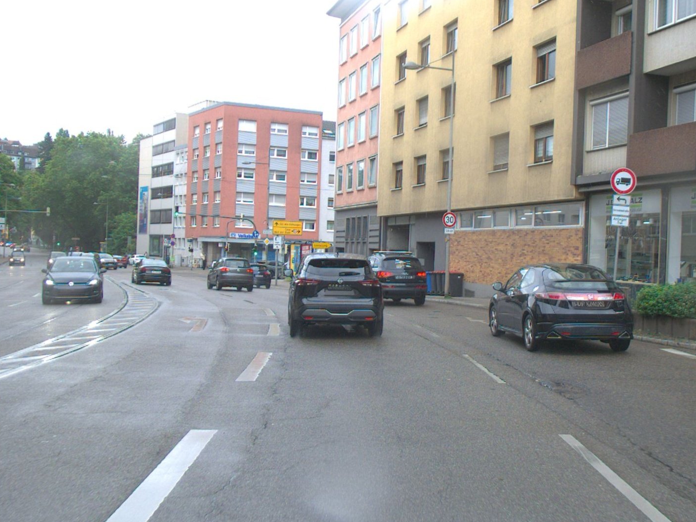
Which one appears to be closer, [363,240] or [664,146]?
[664,146]

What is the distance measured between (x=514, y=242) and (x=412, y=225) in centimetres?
1196

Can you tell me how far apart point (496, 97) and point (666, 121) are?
9.89 m

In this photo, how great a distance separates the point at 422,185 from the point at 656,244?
1450 centimetres

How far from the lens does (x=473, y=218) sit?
34.1m

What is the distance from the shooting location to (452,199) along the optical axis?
115 ft

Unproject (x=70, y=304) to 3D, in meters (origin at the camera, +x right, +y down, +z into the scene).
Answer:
(-8.72, 1.30, 25.71)

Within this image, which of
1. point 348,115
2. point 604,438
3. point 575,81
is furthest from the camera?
point 348,115

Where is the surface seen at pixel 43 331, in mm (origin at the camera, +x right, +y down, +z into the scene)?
(-6036, 1341, 16233)

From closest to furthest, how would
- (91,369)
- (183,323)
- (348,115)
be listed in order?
(91,369), (183,323), (348,115)

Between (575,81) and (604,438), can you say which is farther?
(575,81)

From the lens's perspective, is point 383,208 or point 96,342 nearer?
point 96,342

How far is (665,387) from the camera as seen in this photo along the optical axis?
9401mm

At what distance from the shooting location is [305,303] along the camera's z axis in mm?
14787

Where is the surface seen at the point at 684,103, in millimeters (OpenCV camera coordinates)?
(9762, -4350, 22546)

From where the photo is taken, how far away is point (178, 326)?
58.2ft

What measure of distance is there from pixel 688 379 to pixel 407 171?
1236 inches

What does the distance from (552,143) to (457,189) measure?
754cm

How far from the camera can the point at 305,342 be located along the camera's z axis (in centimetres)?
1460

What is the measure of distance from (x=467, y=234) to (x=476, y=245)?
0.87m

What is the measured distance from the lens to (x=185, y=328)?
1711cm

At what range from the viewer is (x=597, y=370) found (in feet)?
35.7

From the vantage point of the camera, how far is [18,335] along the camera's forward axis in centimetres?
1586
